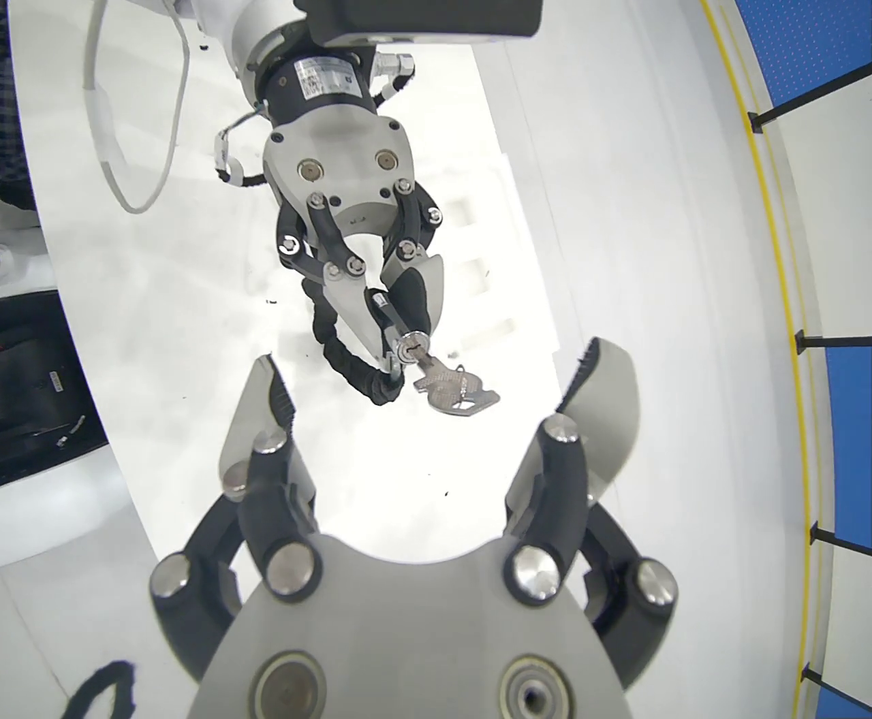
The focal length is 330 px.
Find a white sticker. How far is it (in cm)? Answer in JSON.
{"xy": [322, 75], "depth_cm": 15.8}
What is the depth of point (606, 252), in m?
1.417
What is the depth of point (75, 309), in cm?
33.2
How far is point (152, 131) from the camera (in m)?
0.353
